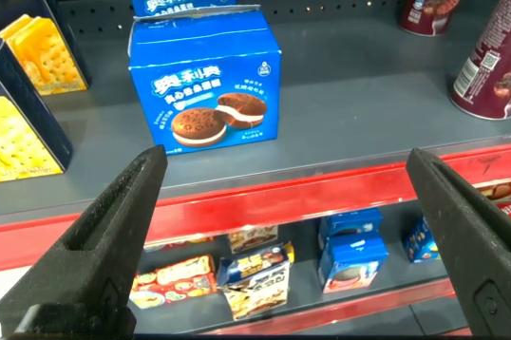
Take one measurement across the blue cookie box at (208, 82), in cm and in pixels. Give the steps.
Actual span ≈ 10.8 cm
Opposite edges: (137, 89), (280, 76)
Apparent span = √((280 - 137)² + (89 - 76)²) = 144 px
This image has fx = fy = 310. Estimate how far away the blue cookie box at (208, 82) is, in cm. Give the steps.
Depth = focal length · actual span / apparent span = 310 · 10.8 / 144 = 23.2 cm
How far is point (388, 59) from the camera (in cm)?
39.2
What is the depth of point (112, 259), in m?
0.080
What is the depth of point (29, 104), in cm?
23.0
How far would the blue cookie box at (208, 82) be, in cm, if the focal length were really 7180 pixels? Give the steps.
Depth = focal length · actual span / apparent span = 7180 · 10.8 / 144 = 538.5 cm
